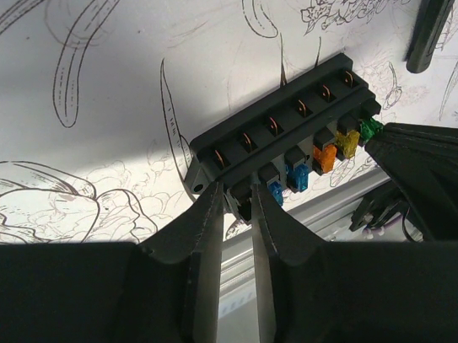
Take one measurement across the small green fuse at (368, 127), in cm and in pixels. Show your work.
True size ≈ 1.1 cm
Opposite edges: (360, 134), (377, 121)
Size in pixels = √((377 - 360)² + (134 - 121)²) = 21 px
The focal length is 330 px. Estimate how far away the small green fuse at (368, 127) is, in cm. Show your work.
Distance from the camera = focal length · true size / size in pixels = 330 · 1.1 / 21 = 17.3 cm
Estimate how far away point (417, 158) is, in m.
0.144
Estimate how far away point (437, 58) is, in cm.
24.4
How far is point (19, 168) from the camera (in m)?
0.114
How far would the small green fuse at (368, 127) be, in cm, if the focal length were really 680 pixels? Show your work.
Distance from the camera = focal length · true size / size in pixels = 680 · 1.1 / 21 = 35.6 cm
